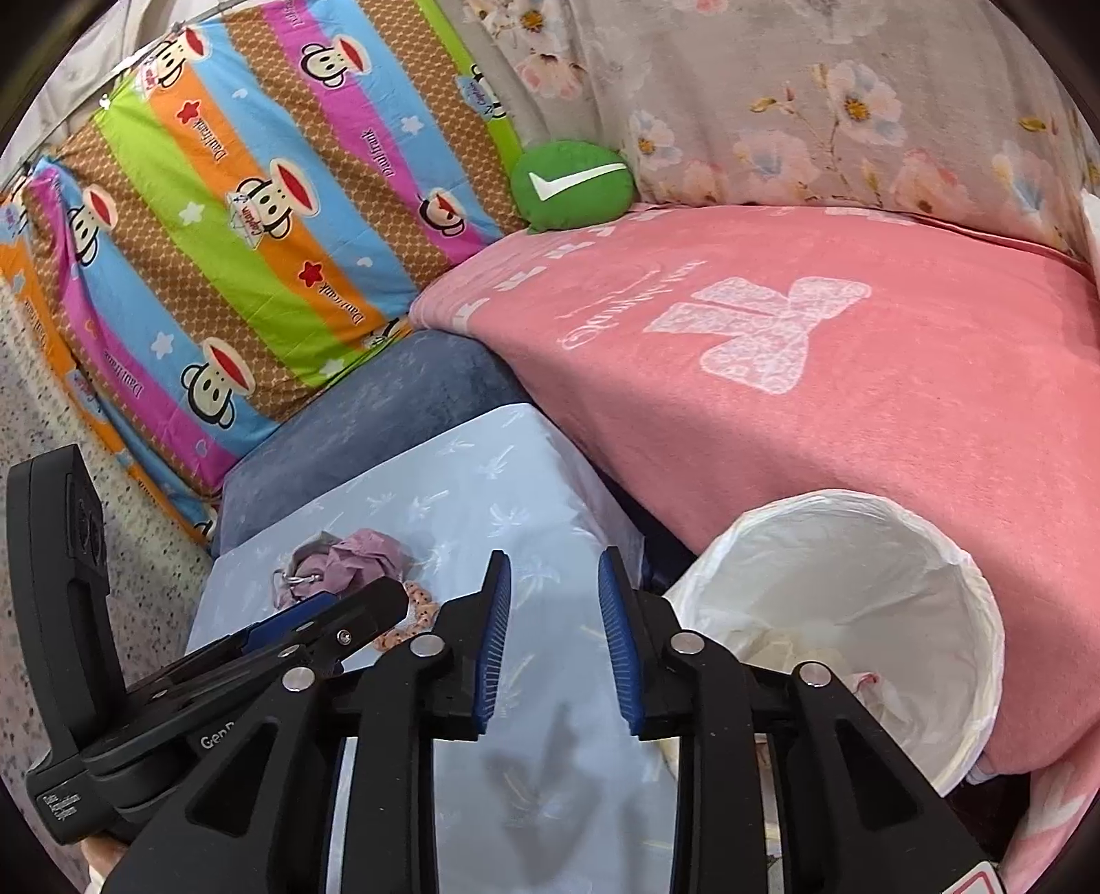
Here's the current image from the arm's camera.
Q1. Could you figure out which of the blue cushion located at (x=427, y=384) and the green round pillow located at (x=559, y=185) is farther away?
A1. The green round pillow

